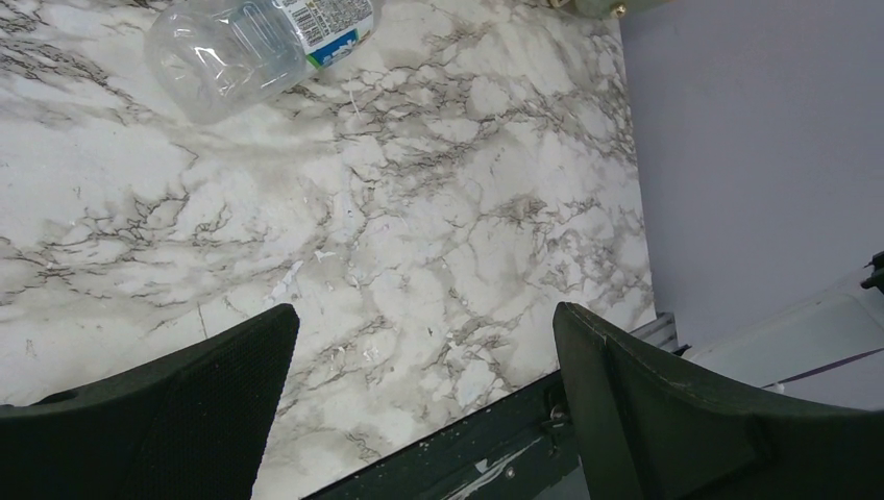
Operator: Along the tool's pointing axis, how far past the tip is the bottle at [231, 49]?
Robot: 18.4 cm
Operator: Does the end effector need a leftward or rightward shift to align with the bottle at [231, 49]?
Robot: left
